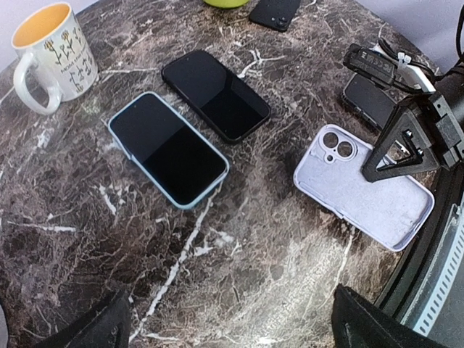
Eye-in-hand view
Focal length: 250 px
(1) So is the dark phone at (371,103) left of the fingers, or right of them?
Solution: That's right.
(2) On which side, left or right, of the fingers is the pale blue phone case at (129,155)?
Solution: Going by the photo, left.
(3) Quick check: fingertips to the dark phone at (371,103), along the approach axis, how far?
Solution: I'd say 27.7 cm.
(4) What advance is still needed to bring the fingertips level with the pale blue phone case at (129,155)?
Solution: The pale blue phone case at (129,155): 19.1 cm.
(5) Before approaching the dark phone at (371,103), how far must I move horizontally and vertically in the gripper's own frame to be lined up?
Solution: Go 21.6 cm right and 5.5 cm up.
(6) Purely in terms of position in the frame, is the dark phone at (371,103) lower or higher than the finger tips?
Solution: The dark phone at (371,103) is higher in the frame.
